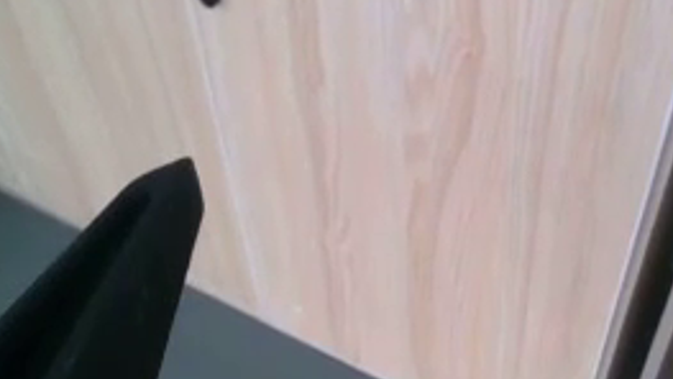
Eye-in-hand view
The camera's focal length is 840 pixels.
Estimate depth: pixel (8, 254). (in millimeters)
Estimated at 1384 millimeters.
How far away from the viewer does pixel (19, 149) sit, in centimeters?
Around 124.9 centimeters.
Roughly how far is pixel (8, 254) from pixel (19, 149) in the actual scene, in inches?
It comes to 8.6 inches.
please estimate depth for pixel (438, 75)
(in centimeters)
67.9 centimeters or so.
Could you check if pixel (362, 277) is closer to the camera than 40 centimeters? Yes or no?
No
